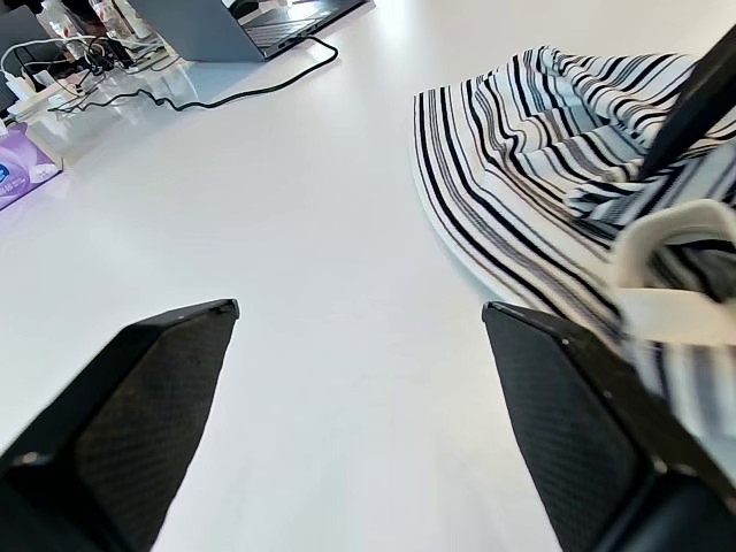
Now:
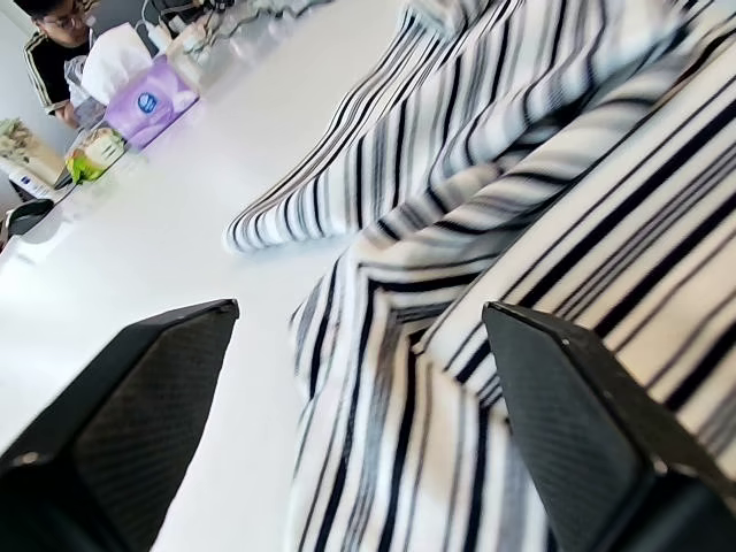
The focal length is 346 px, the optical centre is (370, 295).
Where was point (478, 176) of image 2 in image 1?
moved
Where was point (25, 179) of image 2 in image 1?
out of view
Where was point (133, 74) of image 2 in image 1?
out of view
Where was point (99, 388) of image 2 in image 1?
on the gripper
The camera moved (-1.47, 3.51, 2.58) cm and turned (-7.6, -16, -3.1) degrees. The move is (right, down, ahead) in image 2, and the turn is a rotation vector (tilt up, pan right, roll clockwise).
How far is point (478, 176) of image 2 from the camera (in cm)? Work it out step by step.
Same point in image 1: it moved, so can't triangulate
Depth ≈ 14.8 cm
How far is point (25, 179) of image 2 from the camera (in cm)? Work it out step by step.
Same point in image 1: out of view, so can't triangulate
Depth ≈ 74.5 cm
